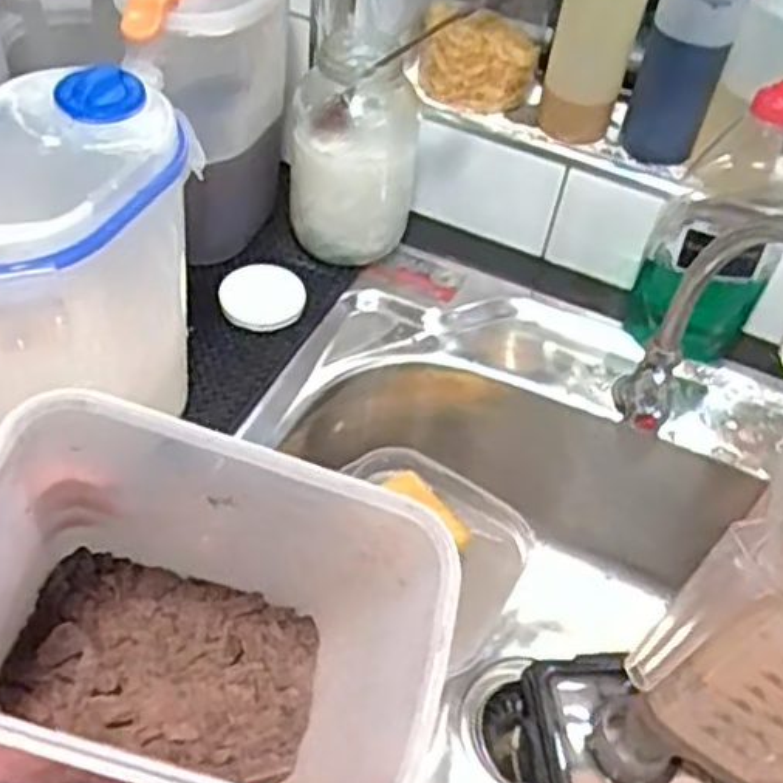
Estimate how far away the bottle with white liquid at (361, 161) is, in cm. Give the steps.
Opposite edges: (353, 28), (335, 266)
Physical span ≈ 18.8 cm
Span in pixels = √((353 - 335)² + (266 - 28)²) = 239 px
Focal length ≈ 960 px
Distance = focal length · physical span / span in pixels = 960 · 18.8 / 239 = 75.5 cm
